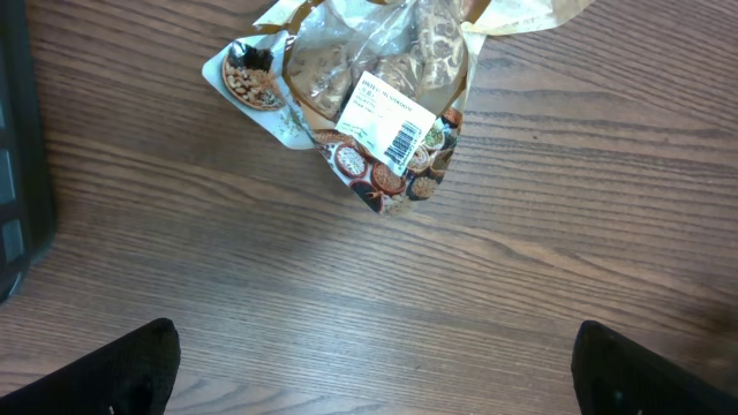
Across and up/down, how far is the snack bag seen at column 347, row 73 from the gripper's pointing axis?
left: 12 millimeters, up: 49 millimeters

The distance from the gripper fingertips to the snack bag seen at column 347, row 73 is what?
about 148 millimeters

